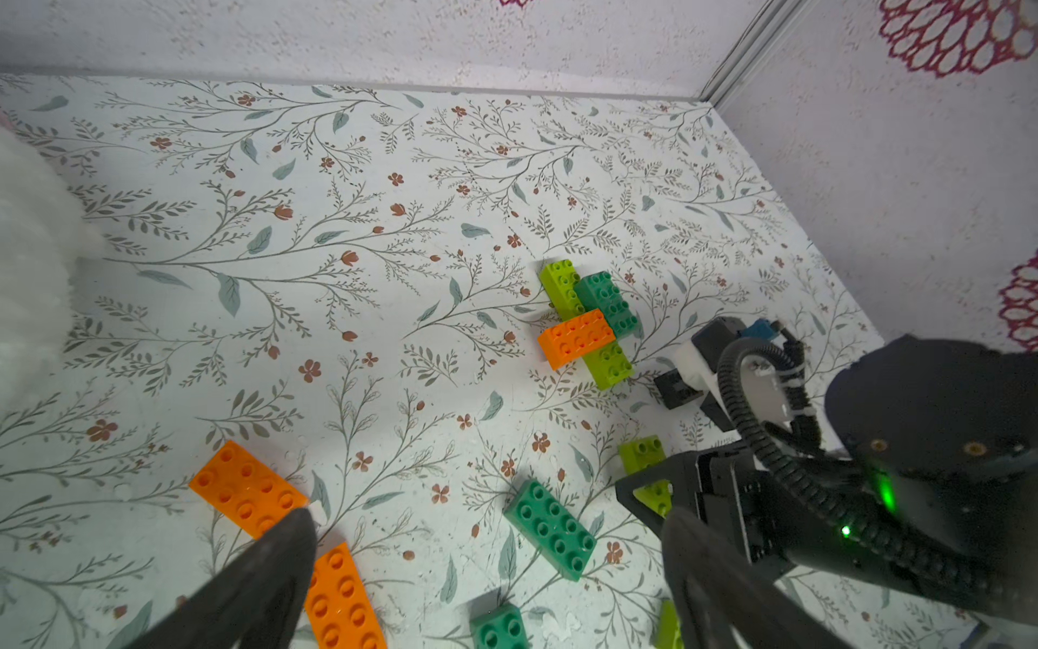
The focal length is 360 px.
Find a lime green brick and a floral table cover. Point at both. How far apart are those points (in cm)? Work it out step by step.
Lime green brick: at (611, 368), depth ~ 34.1 cm
Floral table cover: at (311, 300), depth ~ 31.4 cm
Offset in the image plane ~ 27.3 cm
Depth offset = 34.1 - 31.4 = 2.7 cm
Total distance = sqrt(offset in the image plane**2 + depth offset**2) = sqrt(27.3**2 + 2.7**2) = 27.4 cm
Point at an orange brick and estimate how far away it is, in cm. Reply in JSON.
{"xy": [235, 483], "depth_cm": 23.0}
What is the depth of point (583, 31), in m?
0.530
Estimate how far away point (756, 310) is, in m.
0.465
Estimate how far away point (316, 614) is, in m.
0.213
